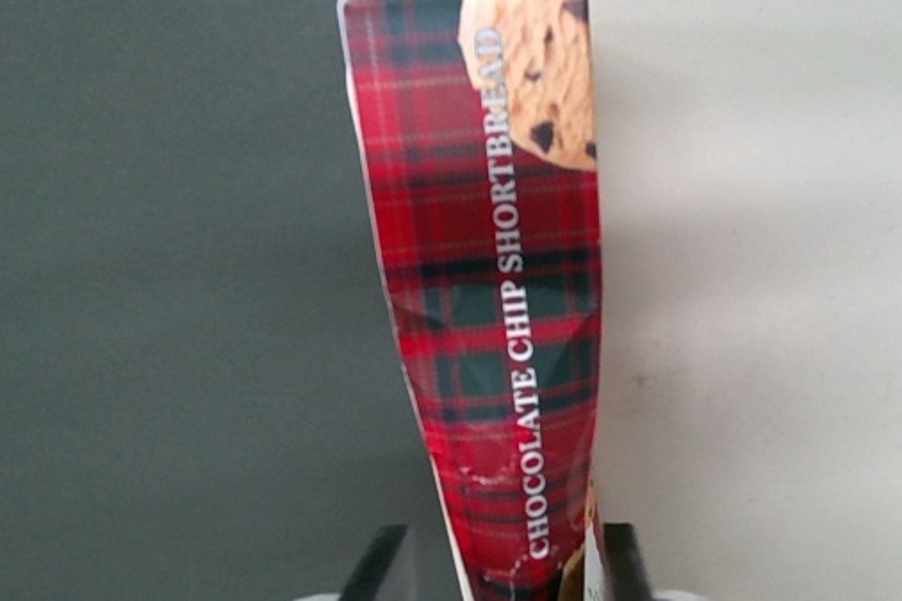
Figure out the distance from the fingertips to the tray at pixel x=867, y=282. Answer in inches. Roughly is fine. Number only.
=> 5
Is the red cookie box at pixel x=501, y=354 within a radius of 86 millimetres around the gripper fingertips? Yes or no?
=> yes
